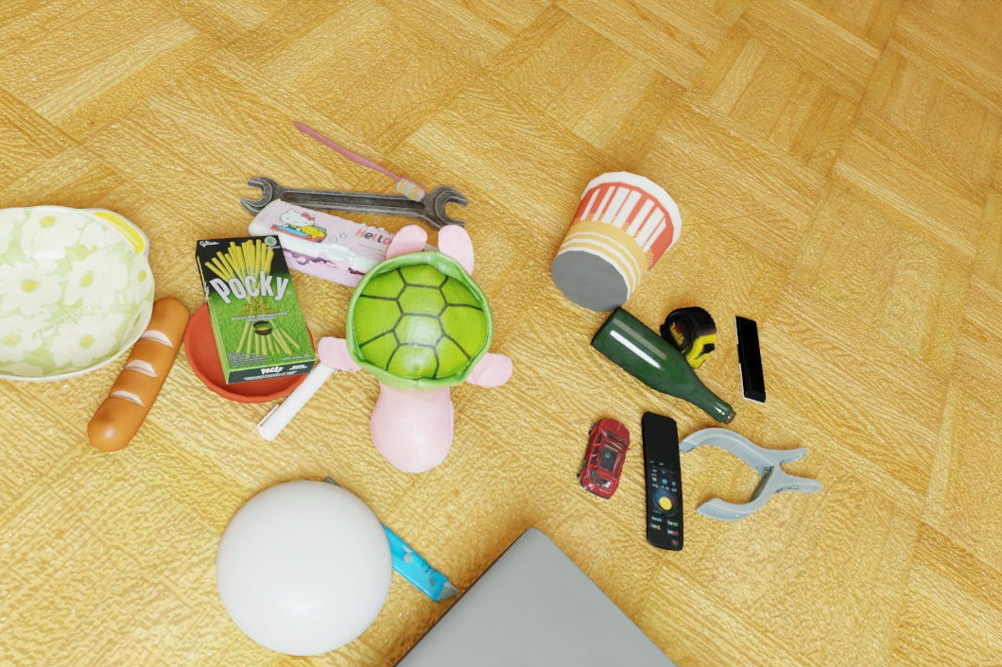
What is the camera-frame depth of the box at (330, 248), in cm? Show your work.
Opposite edges: (251, 222), (384, 259)
True size parallel to the image plane ≈ 14.5 cm
Size in pixels = √((384 - 251)² + (259 - 222)²) = 138 px
Focal length ≈ 870 px
Distance = focal length × true size / size in pixels = 870 × 14.5 / 138 = 91.4 cm
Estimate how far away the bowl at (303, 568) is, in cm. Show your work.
Opposite edges: (215, 568), (392, 568)
True size parallel to the image plane ≈ 14.7 cm
Size in pixels = 392 - 215 = 177 px
Distance = focal length × true size / size in pixels = 870 × 14.7 / 177 = 72.3 cm
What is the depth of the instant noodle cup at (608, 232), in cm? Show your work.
Opposite edges: (657, 184), (565, 296)
True size parallel to the image plane ≈ 16.8 cm
Size in pixels = √((657 - 565)² + (296 - 184)²) = 145 px
Distance = focal length × true size / size in pixels = 870 × 16.8 / 145 = 100.8 cm
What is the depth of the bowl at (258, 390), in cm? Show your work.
Opposite edges: (189, 319), (291, 391)
True size parallel to the image plane ≈ 12.0 cm
Size in pixels = √((291 - 189)² + (391 - 319)²) = 125 px
Distance = focal length × true size / size in pixels = 870 × 12.0 / 125 = 83.5 cm
